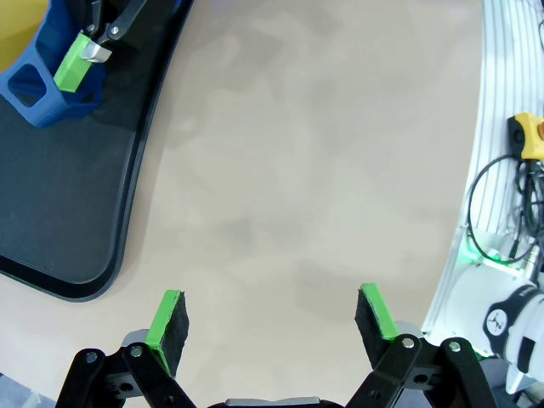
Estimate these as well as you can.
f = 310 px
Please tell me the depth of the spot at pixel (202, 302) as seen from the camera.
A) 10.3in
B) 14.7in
A)
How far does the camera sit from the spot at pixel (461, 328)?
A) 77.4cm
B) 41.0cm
B)
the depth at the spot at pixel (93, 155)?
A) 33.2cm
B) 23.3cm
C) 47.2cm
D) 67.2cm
B)
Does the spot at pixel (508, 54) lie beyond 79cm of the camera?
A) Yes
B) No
B)
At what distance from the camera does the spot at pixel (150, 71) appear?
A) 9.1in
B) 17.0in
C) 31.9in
A)
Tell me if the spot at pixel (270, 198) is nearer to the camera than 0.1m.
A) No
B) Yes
A)
